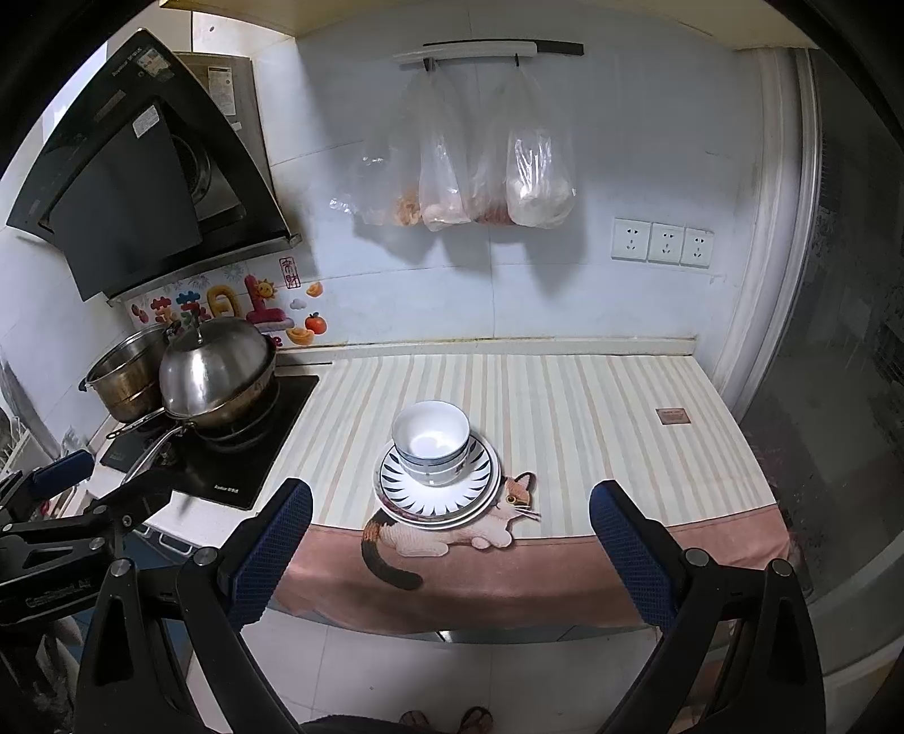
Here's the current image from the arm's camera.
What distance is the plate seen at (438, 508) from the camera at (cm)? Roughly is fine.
Approximately 51 centimetres

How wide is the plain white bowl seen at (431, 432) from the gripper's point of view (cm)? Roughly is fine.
Approximately 12 centimetres

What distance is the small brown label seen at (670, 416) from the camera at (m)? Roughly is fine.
Approximately 0.63 metres

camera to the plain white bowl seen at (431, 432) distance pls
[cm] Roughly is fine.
Approximately 56 centimetres

